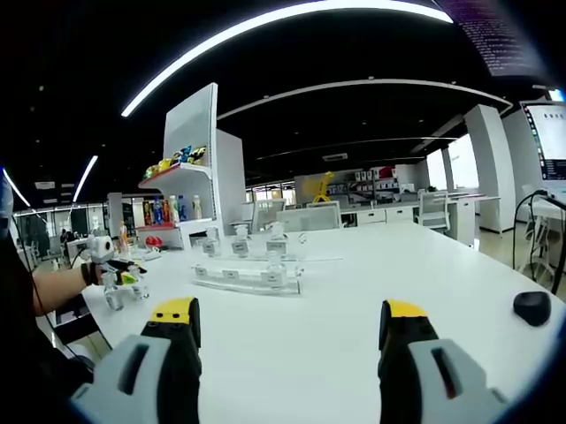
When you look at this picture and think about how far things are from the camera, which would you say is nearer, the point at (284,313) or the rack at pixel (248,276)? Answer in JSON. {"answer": "point at (284,313)"}
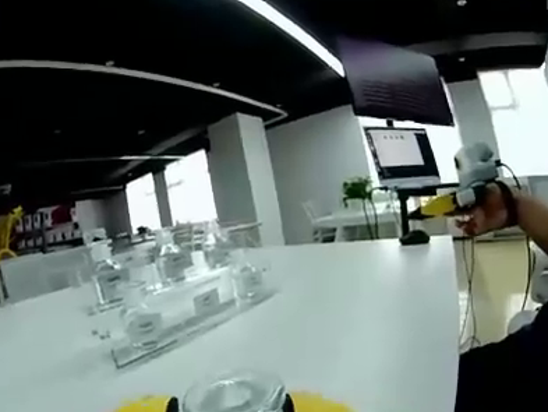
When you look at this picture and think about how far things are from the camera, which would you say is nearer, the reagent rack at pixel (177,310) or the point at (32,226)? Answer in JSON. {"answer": "reagent rack at pixel (177,310)"}
